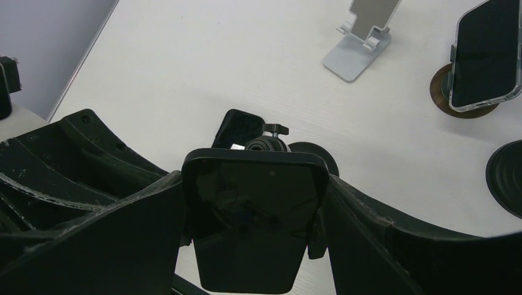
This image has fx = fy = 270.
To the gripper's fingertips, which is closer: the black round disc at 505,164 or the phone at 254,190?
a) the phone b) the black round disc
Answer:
a)
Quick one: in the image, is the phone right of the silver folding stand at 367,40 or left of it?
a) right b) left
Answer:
b)
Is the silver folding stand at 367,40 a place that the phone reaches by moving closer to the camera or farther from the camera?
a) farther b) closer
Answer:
a)
